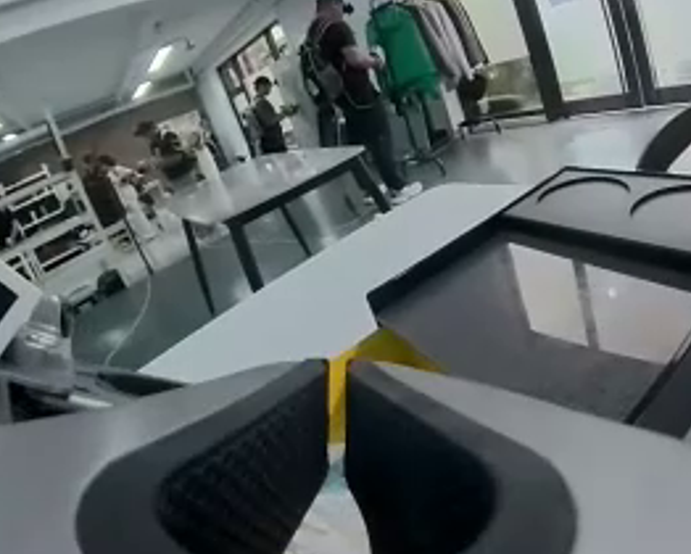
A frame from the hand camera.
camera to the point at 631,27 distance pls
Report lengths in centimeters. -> 221.2
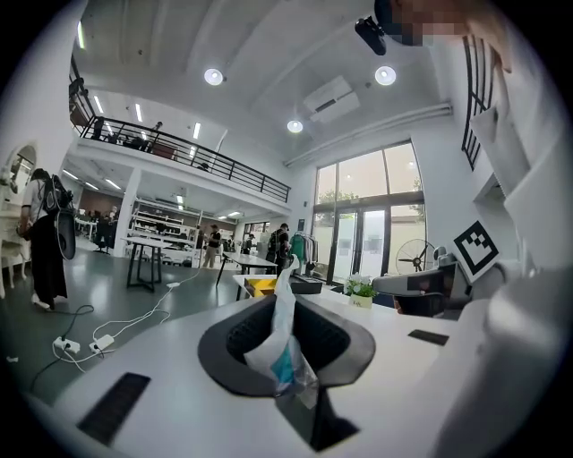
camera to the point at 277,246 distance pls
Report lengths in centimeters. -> 336.4
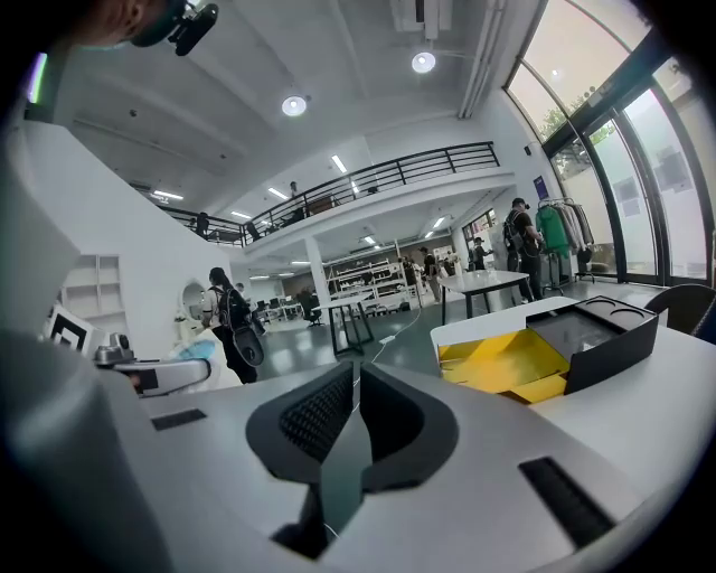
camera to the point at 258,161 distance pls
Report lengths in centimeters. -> 425.0
